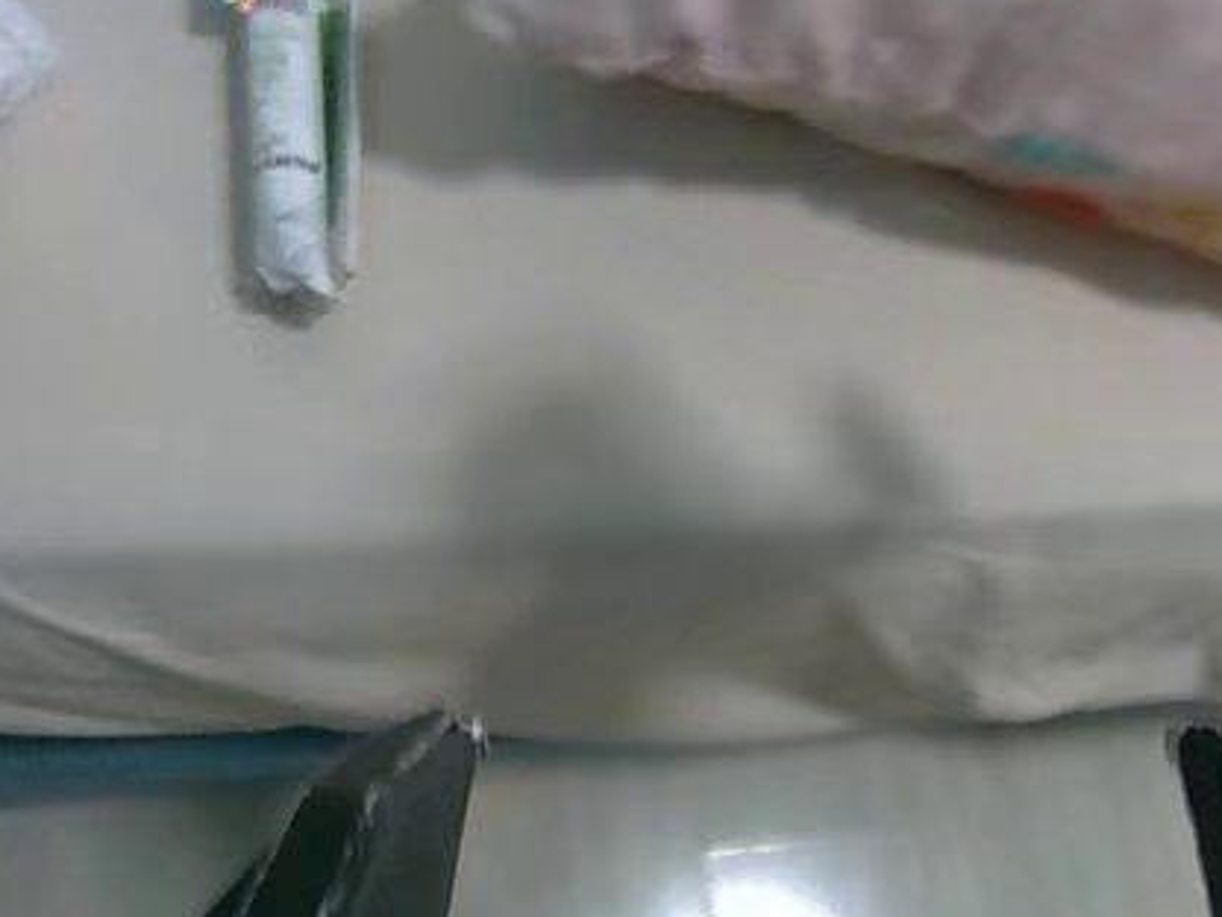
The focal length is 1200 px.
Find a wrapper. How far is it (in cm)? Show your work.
Pixel: (286, 86)
Endpoints: (227, 85), (359, 85)
Size in pixels = 359 - 227 = 132 px
Real size: about 3.6 cm
Depth = focal length * real size / size in pixels = 1200 * 3.6 / 132 = 32.7 cm
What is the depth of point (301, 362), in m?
0.322
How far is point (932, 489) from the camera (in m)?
0.363
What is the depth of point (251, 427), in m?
0.315
